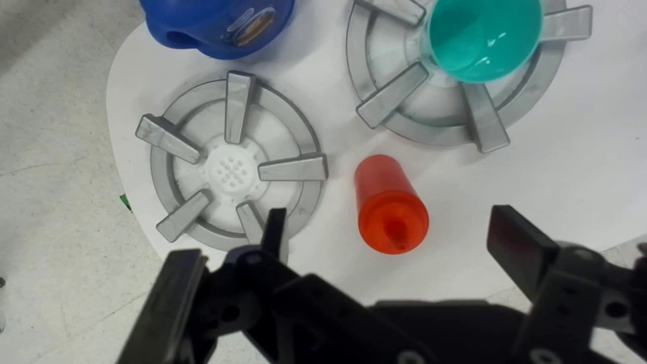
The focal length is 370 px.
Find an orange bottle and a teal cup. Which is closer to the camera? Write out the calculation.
Orange bottle: at (391, 210), depth ≈ 18.0 cm
Teal cup: at (479, 39), depth ≈ 20.1 cm
Comparison: 18.0 < 20.1
Answer: orange bottle
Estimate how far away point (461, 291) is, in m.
0.29
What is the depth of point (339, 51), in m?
0.26
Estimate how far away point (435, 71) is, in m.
0.24
